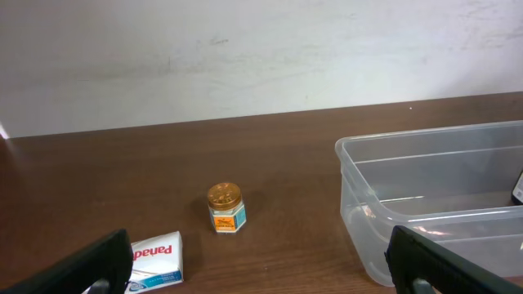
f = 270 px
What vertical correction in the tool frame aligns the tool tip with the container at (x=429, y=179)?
Go 106 millimeters down.
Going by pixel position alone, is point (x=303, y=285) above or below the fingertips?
Point (x=303, y=285) appears below the fingertips in the image.
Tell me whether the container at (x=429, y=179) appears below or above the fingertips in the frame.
In the frame, the container at (x=429, y=179) is above the fingertips.
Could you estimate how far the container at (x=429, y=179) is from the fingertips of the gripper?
It measures 308 millimeters.
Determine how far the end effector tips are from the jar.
It measures 208 millimeters.
